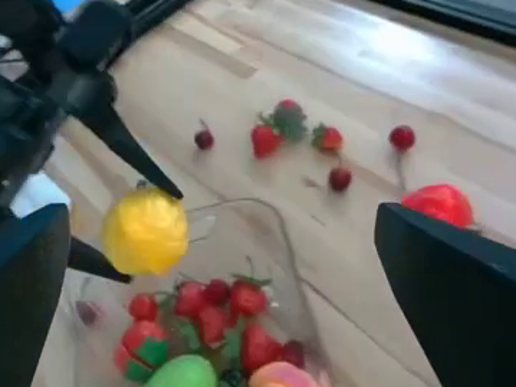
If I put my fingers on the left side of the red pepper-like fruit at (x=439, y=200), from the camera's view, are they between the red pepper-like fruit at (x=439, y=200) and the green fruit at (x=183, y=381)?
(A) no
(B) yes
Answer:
B
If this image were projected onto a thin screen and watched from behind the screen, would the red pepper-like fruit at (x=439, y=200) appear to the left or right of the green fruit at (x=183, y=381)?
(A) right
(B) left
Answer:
B
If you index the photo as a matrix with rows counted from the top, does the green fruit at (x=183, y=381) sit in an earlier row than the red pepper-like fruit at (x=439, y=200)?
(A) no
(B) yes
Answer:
A
